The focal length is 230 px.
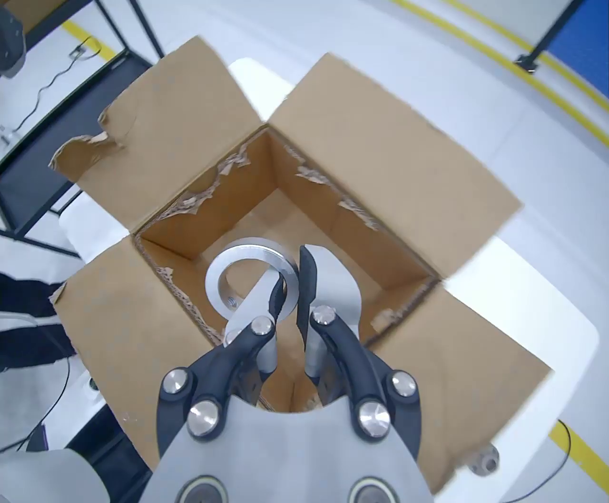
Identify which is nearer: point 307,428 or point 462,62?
point 307,428

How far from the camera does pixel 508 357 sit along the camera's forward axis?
21.8cm

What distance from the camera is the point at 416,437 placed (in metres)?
0.066

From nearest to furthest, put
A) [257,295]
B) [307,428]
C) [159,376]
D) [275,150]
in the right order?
[307,428]
[257,295]
[159,376]
[275,150]

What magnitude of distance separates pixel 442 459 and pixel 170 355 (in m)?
0.283

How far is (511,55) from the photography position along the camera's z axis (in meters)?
1.361

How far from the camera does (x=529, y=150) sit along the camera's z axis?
120.6cm

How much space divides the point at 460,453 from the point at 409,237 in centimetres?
21.3

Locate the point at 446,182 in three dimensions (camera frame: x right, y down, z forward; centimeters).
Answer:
(17.6, -8.0, 27.2)

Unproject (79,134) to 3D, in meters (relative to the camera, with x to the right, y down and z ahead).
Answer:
(-0.767, -0.403, 0.754)

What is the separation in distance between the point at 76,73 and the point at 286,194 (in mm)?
2085

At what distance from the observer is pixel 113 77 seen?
82.0 cm

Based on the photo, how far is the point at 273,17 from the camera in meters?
1.475

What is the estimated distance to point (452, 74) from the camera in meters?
1.350

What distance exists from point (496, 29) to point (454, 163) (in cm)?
205.7

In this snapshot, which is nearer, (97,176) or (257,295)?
(257,295)

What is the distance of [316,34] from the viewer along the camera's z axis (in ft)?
4.699

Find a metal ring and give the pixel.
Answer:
[214, 286]
